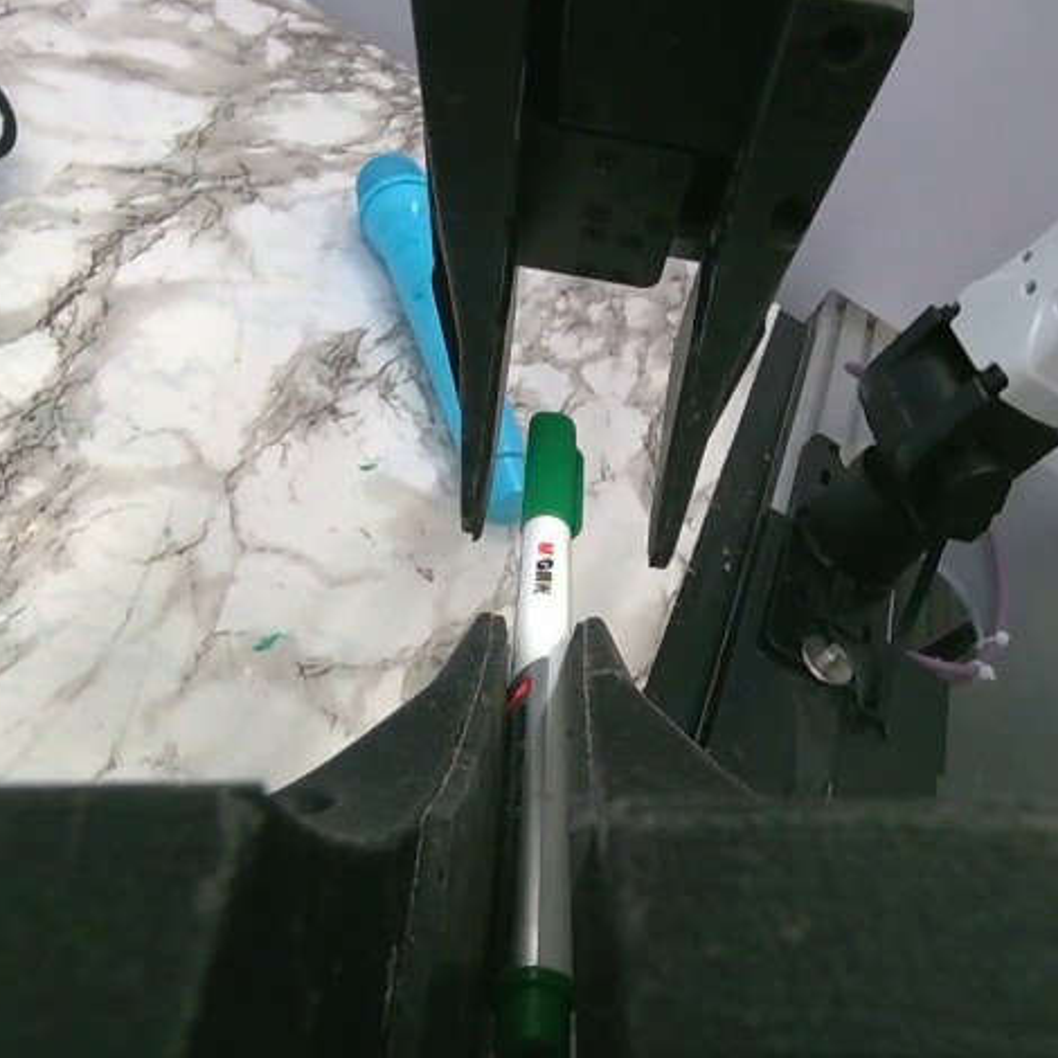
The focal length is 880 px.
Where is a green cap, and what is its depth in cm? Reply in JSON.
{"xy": [554, 460], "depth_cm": 18.6}
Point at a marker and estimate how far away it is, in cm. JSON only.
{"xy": [539, 624], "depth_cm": 14.3}
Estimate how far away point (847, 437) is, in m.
0.608
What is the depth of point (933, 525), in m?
0.428
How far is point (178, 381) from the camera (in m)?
0.384
